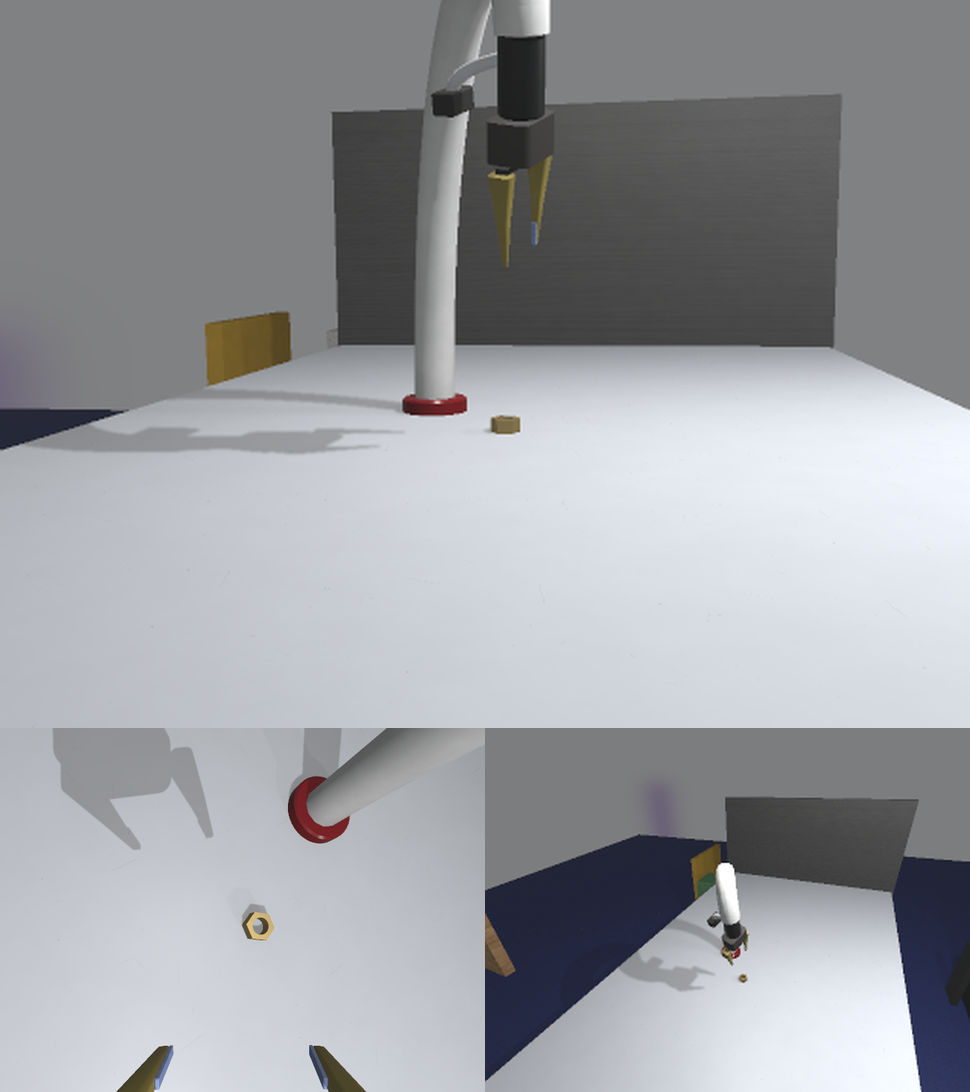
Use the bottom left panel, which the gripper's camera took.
Question: From the fingertips, how far forward (along the gripper axis) is the nut?
Answer: around 9.4 inches

Question: So is the nut left of the fingers, or right of them?
Answer: right

Question: What's the tool-frame vertical offset between the gripper's line and the nut?
Answer: up: 1.3 inches

